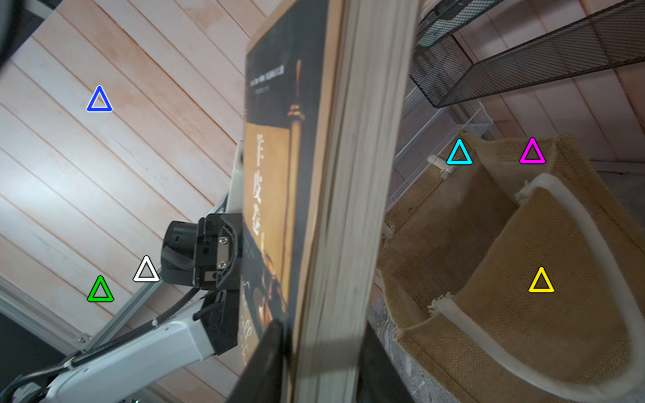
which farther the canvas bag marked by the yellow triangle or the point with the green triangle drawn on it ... the point with the green triangle drawn on it
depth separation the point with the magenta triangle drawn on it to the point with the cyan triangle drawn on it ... 12.0 centimeters
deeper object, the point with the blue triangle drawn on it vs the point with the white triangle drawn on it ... the point with the white triangle drawn on it
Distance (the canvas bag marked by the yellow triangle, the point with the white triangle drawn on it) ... 72.0 centimeters
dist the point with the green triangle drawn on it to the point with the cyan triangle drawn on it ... 79.4 centimeters
